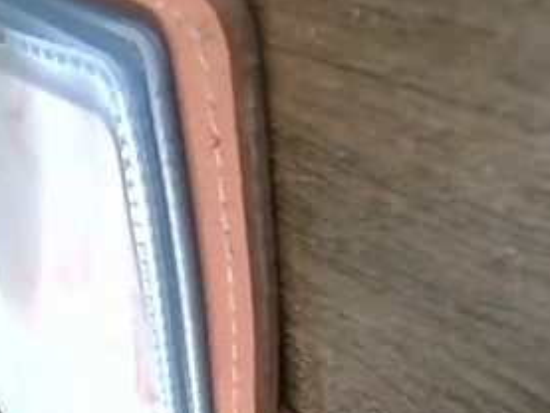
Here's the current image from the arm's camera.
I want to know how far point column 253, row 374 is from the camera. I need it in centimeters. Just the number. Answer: 7.8
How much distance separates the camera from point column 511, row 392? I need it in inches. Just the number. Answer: 2.0
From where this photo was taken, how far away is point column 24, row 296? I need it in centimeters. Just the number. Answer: 10.8
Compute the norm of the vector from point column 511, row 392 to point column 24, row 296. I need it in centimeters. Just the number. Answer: 7.6
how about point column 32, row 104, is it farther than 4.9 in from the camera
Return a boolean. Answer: False
